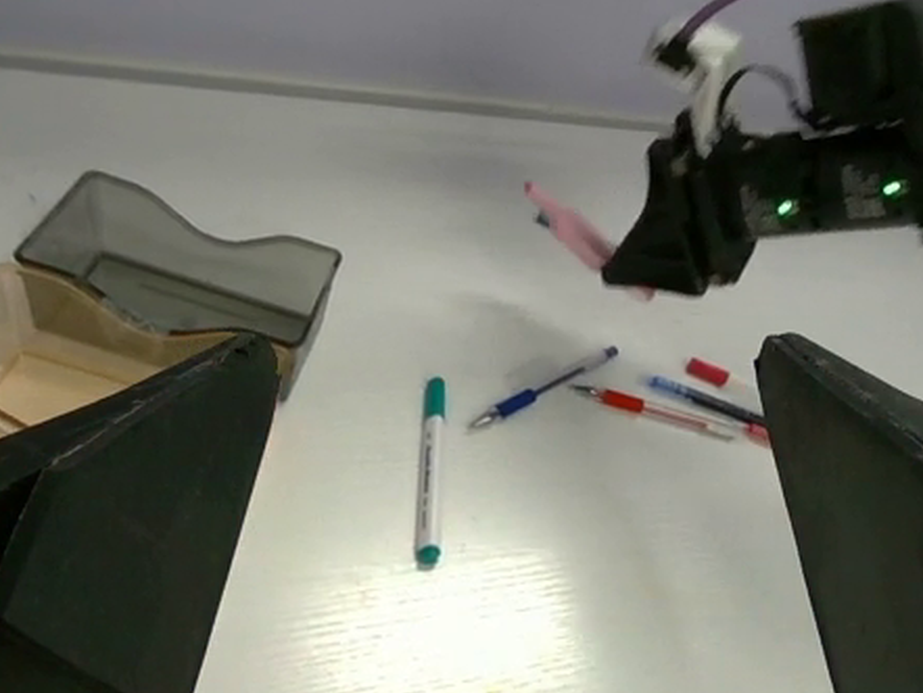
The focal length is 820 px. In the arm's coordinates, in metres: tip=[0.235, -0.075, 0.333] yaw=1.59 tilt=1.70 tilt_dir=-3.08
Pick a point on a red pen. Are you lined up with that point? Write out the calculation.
Red pen: pixel (656, 412)
Going straight down, the gripper lands: below the image
Gap right in the image ~ 0.184 m
Gap up in the image ~ 0.248 m
Image right, in the arm's axes = (cos(yaw), sin(yaw)) = (cos(1.59), sin(1.59)) = (-0.019, 1.000)
Image up, in the arm's axes = (-sin(yaw), cos(yaw)) = (-1.000, -0.019)
Move = gap right * image right + gap up * image up = 0.184 * (-0.019, 1.000) + 0.248 * (-1.000, -0.019) = (-0.251, 0.179) m
New position = tip + move = (0.235, -0.075) + (-0.251, 0.179) = (-0.016, 0.104) m
Length of the move = sqrt((-0.251)**2 + 0.179**2) = 0.308 m
Lined up (within 0.02 m)? 0.308 >= 0.02, so no
